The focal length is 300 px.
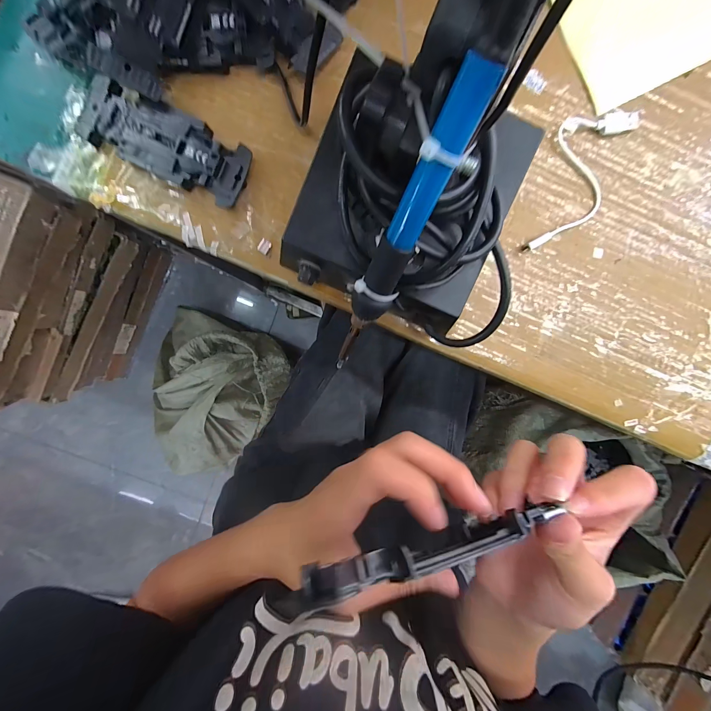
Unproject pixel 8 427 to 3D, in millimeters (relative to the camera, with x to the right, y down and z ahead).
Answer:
(-1143, 236, 985)

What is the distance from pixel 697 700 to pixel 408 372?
2.786 ft

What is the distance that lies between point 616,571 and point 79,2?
91.6 cm

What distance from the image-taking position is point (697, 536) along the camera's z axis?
0.64 meters

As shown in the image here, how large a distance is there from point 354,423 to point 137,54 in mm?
403

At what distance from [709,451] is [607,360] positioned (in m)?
0.12

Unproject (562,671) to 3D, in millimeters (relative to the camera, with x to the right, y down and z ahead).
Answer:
(712, 1087, 1028)

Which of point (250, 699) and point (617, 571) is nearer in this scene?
point (250, 699)

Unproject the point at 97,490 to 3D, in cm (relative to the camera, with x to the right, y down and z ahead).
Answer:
(-92.3, 48.4, 107.1)

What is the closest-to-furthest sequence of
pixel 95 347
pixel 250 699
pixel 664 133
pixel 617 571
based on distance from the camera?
pixel 250 699, pixel 664 133, pixel 617 571, pixel 95 347

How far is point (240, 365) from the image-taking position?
0.73m

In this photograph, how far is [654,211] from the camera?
23.3cm

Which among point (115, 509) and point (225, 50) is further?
point (115, 509)

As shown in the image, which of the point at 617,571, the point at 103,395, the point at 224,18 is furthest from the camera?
the point at 103,395

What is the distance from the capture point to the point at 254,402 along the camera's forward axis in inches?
29.26

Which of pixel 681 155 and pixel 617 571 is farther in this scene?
pixel 617 571

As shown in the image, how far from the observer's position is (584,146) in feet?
0.76

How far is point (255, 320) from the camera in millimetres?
1047

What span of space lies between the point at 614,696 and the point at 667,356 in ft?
5.27

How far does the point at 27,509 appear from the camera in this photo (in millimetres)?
1035

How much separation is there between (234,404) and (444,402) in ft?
1.75

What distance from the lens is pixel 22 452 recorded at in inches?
39.89

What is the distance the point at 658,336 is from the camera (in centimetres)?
23.8
